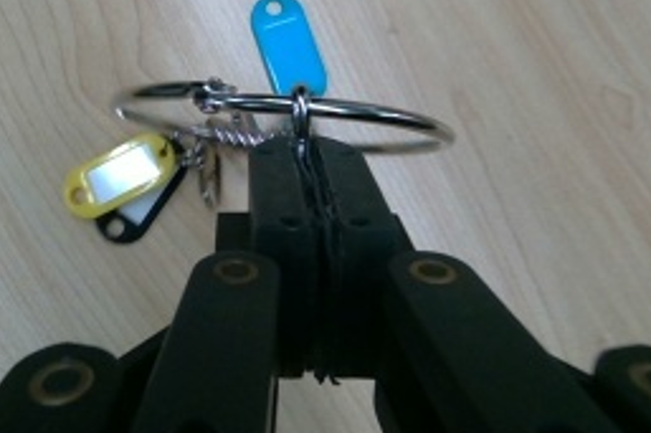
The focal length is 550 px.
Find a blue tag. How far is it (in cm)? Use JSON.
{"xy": [290, 46], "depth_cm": 21.7}
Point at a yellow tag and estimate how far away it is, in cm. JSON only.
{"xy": [120, 175], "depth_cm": 21.2}
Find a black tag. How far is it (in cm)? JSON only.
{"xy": [140, 213], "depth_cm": 21.6}
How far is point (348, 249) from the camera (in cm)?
8.0
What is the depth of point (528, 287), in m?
0.222
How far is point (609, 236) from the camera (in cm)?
22.5
